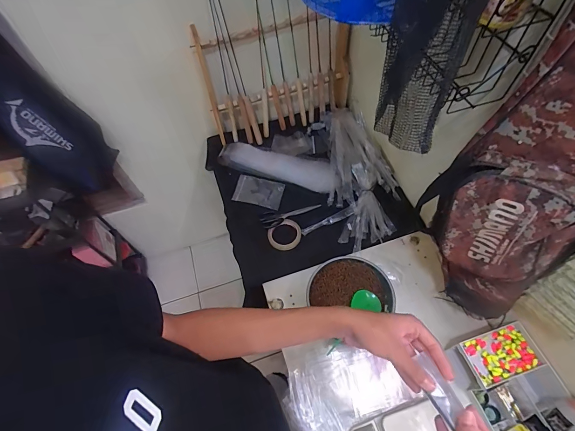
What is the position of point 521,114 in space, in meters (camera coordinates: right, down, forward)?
(0.282, -0.122, 0.376)

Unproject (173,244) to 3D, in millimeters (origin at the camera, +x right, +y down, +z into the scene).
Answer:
(-568, 145, 1549)

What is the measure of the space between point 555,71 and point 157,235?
4.851 ft

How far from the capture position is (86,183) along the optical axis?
3.776 ft

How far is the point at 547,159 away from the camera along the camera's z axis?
37.4 centimetres

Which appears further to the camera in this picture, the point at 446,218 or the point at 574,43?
the point at 446,218

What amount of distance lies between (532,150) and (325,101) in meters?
0.847

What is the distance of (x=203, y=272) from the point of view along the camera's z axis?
1527 mm

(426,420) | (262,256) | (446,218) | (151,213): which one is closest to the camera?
(446,218)

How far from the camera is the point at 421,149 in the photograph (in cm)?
44.3

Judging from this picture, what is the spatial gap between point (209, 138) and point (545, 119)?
99.2 centimetres

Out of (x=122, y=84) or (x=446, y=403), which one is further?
(x=122, y=84)

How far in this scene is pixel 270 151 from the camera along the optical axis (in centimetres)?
105.2

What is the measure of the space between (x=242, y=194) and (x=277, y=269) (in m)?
0.263

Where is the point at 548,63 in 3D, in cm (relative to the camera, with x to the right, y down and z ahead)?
(27.7, -16.1, 33.2)

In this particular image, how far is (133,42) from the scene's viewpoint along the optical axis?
82.2cm

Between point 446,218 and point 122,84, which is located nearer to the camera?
point 446,218

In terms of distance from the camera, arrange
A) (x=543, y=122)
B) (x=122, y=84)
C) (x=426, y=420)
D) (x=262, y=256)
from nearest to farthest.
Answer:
(x=543, y=122) < (x=426, y=420) < (x=262, y=256) < (x=122, y=84)

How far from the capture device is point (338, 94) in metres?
1.120

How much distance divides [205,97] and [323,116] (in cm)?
40.4

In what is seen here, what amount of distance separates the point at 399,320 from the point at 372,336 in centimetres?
4.9

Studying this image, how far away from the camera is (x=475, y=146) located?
1.441 feet

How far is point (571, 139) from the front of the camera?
0.346 meters
